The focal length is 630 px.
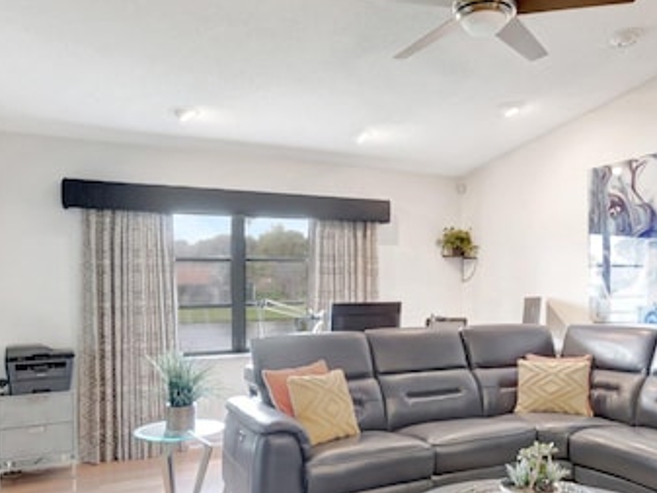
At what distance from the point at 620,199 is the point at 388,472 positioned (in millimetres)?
2885

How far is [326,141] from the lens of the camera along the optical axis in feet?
18.7

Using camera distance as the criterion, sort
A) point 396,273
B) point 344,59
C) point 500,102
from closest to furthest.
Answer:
1. point 344,59
2. point 500,102
3. point 396,273

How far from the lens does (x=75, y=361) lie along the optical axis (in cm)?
514

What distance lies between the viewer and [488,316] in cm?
624

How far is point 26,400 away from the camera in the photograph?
4777mm

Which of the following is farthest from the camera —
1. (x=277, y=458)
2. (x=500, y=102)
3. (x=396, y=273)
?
(x=396, y=273)

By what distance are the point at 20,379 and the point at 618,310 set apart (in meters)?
4.43

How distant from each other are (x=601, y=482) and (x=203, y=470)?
90.3 inches

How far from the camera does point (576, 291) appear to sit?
5.08 metres

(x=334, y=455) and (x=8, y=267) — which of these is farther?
(x=8, y=267)

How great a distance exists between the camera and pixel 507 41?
3020 millimetres

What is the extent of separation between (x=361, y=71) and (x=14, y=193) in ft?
9.20

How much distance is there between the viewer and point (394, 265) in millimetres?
6384

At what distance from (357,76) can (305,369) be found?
202 cm

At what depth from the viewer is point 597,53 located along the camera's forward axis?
13.6 ft

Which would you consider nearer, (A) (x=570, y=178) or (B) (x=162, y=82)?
(B) (x=162, y=82)

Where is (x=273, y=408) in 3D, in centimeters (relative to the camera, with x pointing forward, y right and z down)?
(359, -30, 92)

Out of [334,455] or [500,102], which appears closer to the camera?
[334,455]

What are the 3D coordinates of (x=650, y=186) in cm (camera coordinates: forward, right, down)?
(444, 241, -46)

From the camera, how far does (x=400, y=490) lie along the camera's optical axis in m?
3.33

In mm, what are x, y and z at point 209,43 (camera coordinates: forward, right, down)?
(3906, -655, -1158)

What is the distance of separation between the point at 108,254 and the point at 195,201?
809 millimetres
